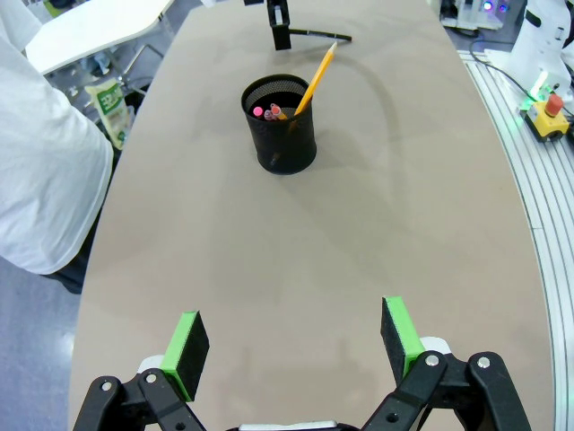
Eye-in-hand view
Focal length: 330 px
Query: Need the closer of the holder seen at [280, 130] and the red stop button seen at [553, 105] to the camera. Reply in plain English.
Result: When the holder seen at [280, 130] and the red stop button seen at [553, 105] are compared by distance to the camera, the closer is the holder.
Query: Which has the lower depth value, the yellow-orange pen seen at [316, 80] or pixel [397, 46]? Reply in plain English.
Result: Out of the yellow-orange pen seen at [316, 80] and pixel [397, 46], closest to the camera is the yellow-orange pen seen at [316, 80].
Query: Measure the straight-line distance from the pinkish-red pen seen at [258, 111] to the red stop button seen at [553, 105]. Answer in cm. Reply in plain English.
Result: A straight line from the pinkish-red pen seen at [258, 111] to the red stop button seen at [553, 105] would be 61.5 cm long.
